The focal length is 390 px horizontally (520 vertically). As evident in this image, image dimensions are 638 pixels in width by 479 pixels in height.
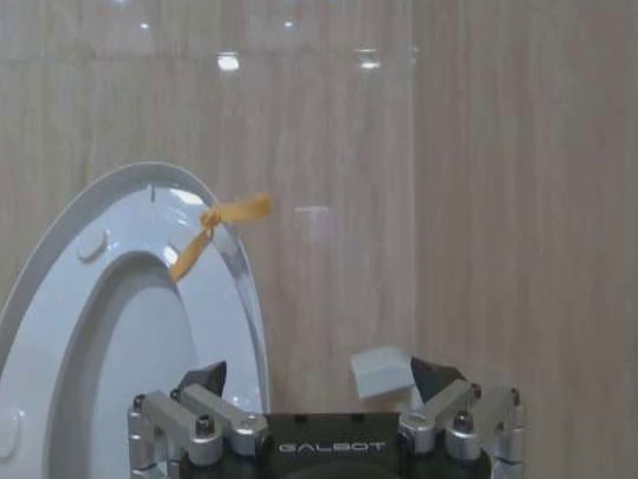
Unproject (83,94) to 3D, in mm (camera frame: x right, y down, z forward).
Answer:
(-508, -235, 809)

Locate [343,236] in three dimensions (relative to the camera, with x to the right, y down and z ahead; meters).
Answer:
(0.052, -0.005, 0.836)

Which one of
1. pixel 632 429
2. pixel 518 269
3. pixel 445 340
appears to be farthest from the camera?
pixel 445 340

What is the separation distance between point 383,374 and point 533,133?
0.396 metres

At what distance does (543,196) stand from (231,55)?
65.3 cm

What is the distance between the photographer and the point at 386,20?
0.847 m

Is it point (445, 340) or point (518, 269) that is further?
point (445, 340)

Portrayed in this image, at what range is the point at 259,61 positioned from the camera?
83.2cm

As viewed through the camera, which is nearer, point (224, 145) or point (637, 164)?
point (637, 164)

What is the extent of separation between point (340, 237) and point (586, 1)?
0.540 m

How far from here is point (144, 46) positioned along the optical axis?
0.818 metres

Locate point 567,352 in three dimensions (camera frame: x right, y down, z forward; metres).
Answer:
(0.236, 0.081, 0.367)

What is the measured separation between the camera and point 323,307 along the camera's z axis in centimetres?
83.0

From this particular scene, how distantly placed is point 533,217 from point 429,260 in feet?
1.032

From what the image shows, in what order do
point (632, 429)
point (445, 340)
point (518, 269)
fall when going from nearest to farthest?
point (632, 429) < point (518, 269) < point (445, 340)

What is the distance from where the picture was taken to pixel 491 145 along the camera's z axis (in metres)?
0.514

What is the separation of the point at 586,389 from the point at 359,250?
522 mm

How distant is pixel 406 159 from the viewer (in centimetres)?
84.3

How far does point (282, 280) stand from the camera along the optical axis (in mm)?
828

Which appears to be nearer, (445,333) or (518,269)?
(518,269)

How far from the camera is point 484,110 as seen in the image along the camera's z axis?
0.538m

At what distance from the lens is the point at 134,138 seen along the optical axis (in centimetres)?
81.5

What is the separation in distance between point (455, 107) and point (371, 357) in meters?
0.371
